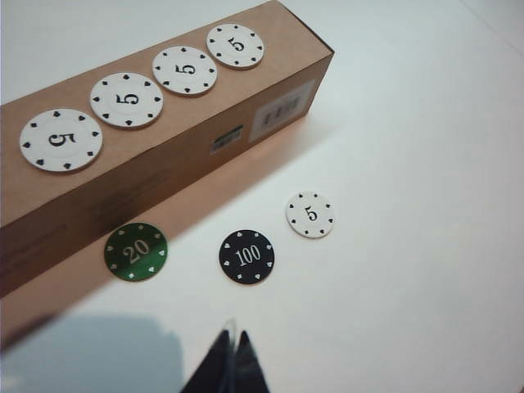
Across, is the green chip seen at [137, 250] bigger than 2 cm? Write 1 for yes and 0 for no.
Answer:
1
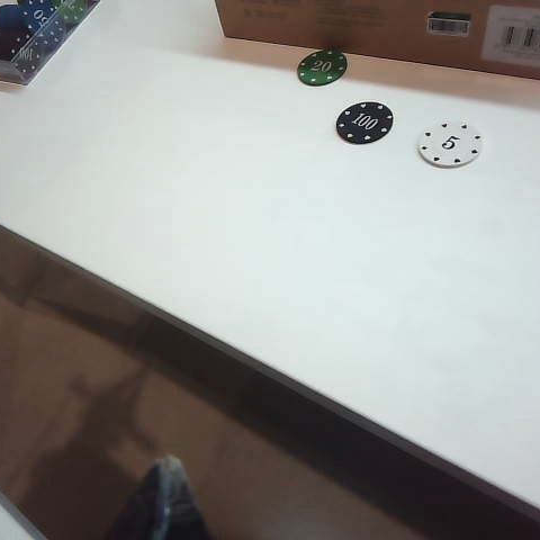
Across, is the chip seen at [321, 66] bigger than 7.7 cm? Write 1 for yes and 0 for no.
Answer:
0
